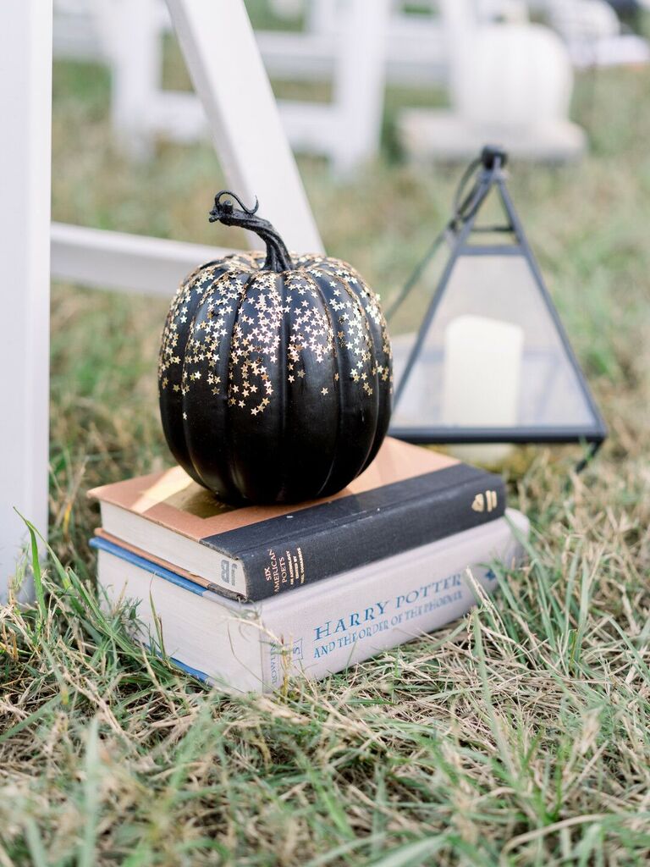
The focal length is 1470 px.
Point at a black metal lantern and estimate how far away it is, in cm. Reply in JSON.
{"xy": [485, 334], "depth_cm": 119.6}
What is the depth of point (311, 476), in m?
0.980
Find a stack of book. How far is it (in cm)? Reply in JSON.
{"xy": [305, 566], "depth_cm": 95.6}
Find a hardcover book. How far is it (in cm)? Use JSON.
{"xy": [309, 610], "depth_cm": 95.7}
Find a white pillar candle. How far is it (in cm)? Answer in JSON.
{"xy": [481, 380], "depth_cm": 119.5}
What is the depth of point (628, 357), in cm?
156.1
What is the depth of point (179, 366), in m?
0.972
